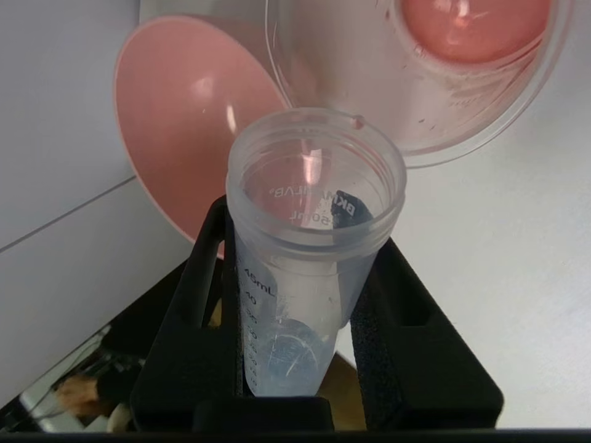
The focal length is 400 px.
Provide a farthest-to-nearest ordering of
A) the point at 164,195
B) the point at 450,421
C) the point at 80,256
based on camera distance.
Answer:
1. the point at 80,256
2. the point at 164,195
3. the point at 450,421

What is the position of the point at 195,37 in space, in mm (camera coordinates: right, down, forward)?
(-58, -106, 223)

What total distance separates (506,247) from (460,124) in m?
0.079

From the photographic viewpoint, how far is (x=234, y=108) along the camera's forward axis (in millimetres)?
278

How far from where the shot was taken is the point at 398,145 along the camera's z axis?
9.90 inches

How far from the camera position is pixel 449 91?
0.718 ft

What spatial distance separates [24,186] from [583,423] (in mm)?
442

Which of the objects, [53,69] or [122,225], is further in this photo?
[122,225]

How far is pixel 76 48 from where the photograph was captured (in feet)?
0.885

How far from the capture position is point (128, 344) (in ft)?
3.400

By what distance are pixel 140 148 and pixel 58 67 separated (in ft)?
0.281

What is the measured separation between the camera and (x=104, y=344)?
101.8 cm

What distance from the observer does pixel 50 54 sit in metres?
0.255

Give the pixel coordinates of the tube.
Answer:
(308,246)

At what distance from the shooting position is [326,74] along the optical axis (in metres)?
0.254

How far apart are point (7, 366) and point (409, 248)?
1.637ft

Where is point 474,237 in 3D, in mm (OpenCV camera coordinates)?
(108, 9, 253)

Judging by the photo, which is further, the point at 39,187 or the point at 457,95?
the point at 39,187
